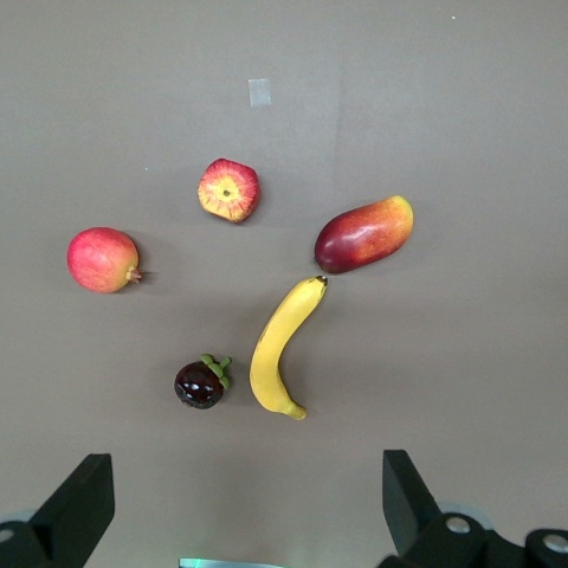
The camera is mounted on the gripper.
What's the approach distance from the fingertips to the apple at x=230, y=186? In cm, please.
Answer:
Close to 34.0 cm.
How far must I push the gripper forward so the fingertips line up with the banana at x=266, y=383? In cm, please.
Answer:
The banana at x=266, y=383 is 39.2 cm ahead.
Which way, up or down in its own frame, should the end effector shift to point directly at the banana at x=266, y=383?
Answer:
The gripper should go down.
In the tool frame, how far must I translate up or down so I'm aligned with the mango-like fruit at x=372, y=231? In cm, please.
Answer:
You'd move 9.5 cm up.
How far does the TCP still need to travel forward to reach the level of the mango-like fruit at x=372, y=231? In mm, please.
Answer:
Looks like 344 mm.
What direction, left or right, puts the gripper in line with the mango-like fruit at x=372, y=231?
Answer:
Right, judging by the image.
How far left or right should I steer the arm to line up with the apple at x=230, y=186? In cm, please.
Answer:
That's 4.3 cm to the left.
